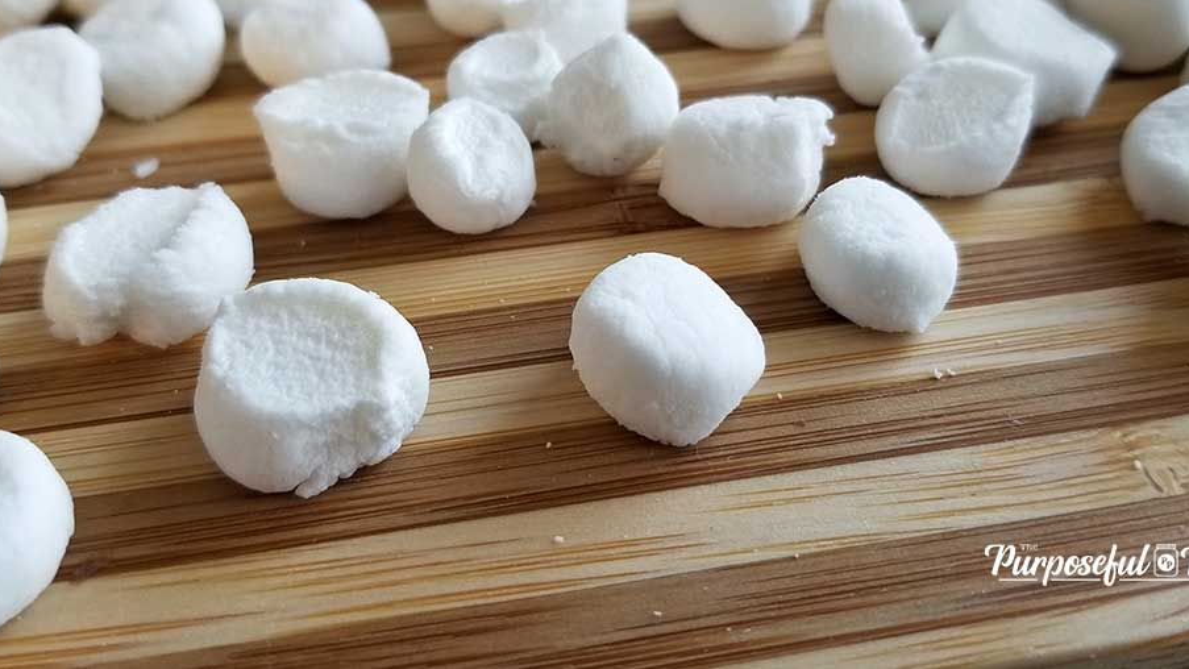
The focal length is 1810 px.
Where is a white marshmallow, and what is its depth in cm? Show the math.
Location: (307, 385)
Edges: (196, 429), (419, 339)
Size in pixels = √((419 - 196)² + (429 - 339)²) = 240 px
Physical size ≈ 1.4 cm
Distance from the camera = focal length · physical size / size in pixels = 1810 · 1.4 / 240 = 10.6 cm
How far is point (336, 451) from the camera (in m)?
0.105
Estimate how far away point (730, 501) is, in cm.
10.5
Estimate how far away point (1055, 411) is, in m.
0.110
